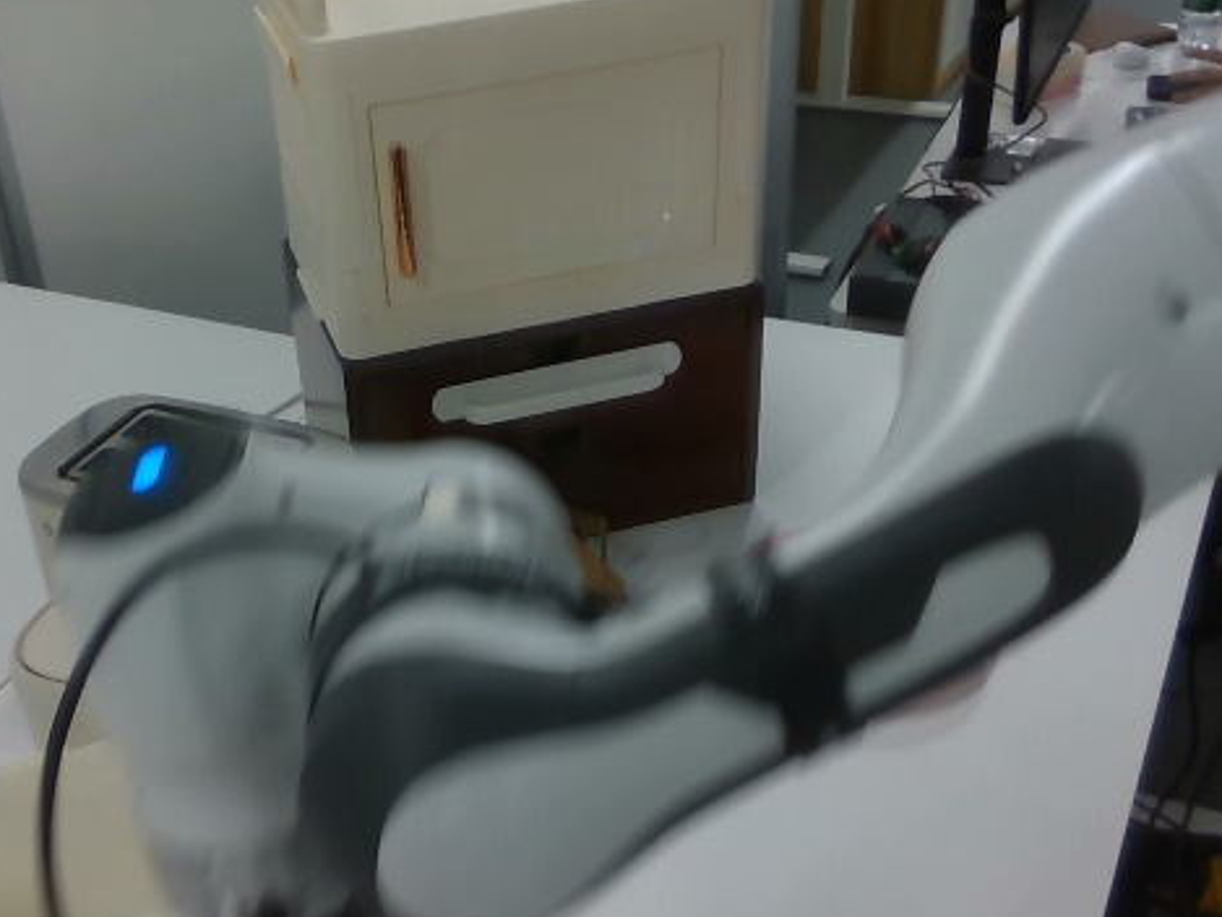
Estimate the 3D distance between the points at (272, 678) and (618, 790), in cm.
13.3
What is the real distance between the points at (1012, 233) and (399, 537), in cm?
21.2
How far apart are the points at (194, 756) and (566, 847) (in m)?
0.144
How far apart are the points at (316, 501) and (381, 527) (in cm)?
2.4
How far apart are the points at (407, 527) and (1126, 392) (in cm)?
21.9
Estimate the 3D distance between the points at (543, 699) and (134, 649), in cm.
14.5
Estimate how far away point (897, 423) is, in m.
0.469
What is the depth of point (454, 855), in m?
0.445
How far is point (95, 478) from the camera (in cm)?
53.3
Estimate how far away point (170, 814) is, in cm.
55.6
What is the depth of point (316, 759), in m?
0.461
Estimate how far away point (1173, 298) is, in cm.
45.7
